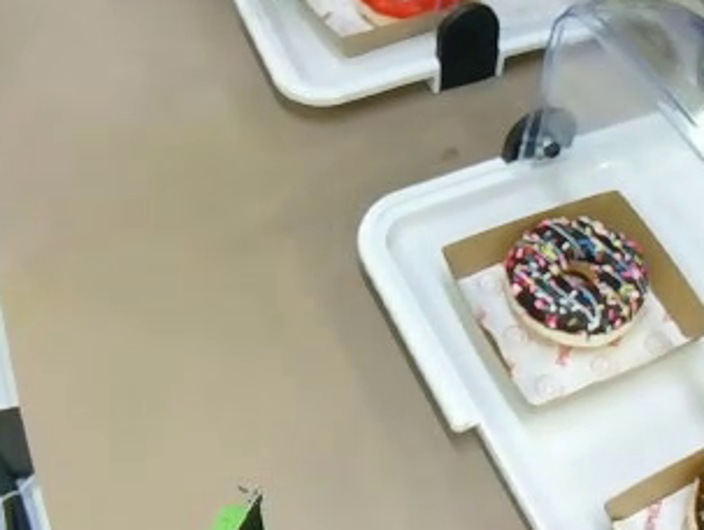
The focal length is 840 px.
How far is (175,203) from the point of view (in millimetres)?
624

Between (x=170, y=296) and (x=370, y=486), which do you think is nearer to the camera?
(x=370, y=486)

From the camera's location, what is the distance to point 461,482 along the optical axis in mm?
492

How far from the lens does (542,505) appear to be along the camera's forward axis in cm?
46.5

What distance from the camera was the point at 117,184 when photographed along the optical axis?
63.7cm

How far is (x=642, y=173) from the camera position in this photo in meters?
0.619

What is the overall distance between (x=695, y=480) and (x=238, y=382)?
291 mm

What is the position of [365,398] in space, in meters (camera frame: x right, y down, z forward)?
(0.008, 0.084, 0.527)

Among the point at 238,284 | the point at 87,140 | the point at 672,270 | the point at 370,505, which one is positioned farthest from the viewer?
the point at 87,140

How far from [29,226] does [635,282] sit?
0.443 m

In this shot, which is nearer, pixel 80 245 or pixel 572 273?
pixel 572 273

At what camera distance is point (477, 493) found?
1.601 feet

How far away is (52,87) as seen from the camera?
0.706 metres

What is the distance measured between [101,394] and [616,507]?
33.1 cm

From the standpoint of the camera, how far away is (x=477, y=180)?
0.592 meters

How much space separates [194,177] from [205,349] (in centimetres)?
15.0

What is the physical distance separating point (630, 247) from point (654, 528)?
0.189 m

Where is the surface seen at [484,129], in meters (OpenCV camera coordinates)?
(0.103, -0.108, 0.657)

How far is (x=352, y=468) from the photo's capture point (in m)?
0.501

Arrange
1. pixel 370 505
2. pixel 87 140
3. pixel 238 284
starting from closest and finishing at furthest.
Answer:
pixel 370 505 → pixel 238 284 → pixel 87 140

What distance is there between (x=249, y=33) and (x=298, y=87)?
11.3 centimetres

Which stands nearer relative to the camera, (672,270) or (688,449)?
(688,449)

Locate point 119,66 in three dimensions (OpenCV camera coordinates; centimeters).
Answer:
(-20.8, -17.4, 71.6)
